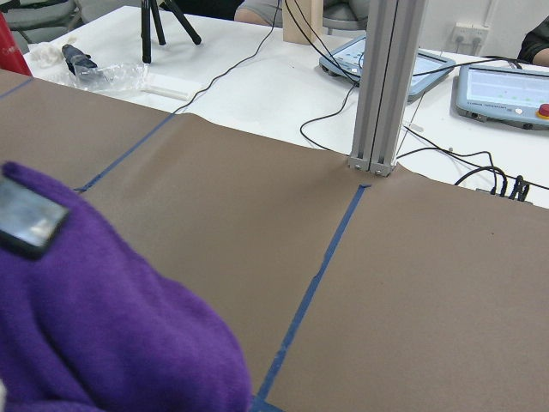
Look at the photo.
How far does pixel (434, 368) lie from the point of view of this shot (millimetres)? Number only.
408
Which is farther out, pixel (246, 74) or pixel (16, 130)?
pixel (246, 74)
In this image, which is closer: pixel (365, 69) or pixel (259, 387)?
pixel (259, 387)
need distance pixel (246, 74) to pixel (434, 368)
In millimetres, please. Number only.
905
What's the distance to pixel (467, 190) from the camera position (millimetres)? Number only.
588
